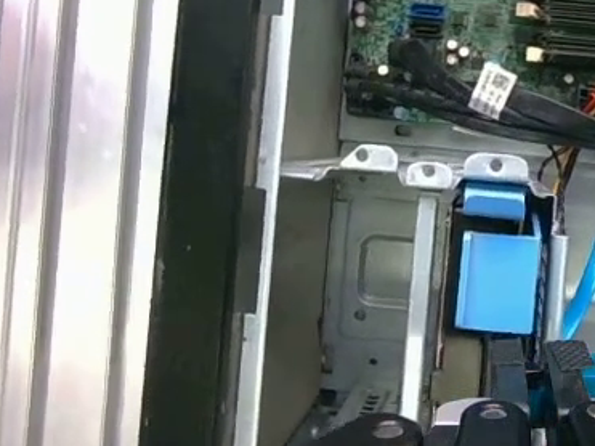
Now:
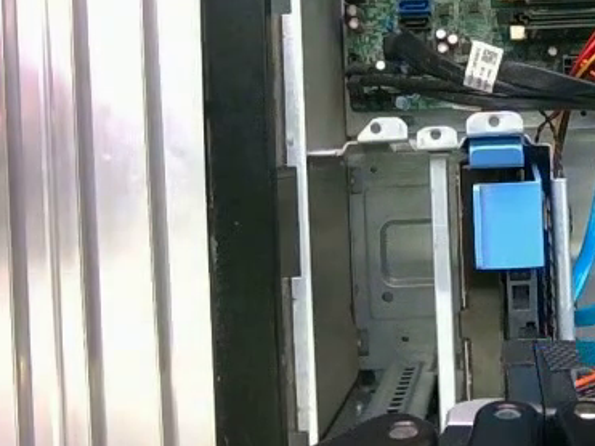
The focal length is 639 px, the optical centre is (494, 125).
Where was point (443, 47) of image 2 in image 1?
[452, 59]
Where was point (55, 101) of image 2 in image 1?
[35, 58]
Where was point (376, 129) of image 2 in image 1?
[362, 156]
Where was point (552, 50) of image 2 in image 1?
[568, 77]
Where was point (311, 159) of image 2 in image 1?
[285, 180]
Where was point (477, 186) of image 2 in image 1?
[468, 234]
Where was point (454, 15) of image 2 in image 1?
[468, 25]
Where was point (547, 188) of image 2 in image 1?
[546, 242]
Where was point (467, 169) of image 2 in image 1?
[460, 213]
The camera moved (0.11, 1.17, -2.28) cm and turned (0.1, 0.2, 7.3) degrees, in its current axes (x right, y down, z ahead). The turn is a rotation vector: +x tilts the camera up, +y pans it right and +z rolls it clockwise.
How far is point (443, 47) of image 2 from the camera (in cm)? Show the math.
Match in image 1: (452, 59)
Lens distortion: small
Without the rotation = (452, 59) rotated by (-0.1, -0.2, -7.3) degrees = (442, 66)
Parallax in y = 66 - 47 = 19 px
Pixels from centre = 66 - 125 = -59 px
Depth = (focal length * move down - pixels from centre * move ahead) / parallax = (639 * 1.17 - (-59) * (-2.28)) / 19 = (747.63 - 134.52) / 19 = 613.11 / 19 = 32.3 cm
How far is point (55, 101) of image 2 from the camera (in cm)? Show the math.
Match in image 1: (35, 58)
Lens distortion: too large to triangulate
Estimated depth ~ 35.4 cm
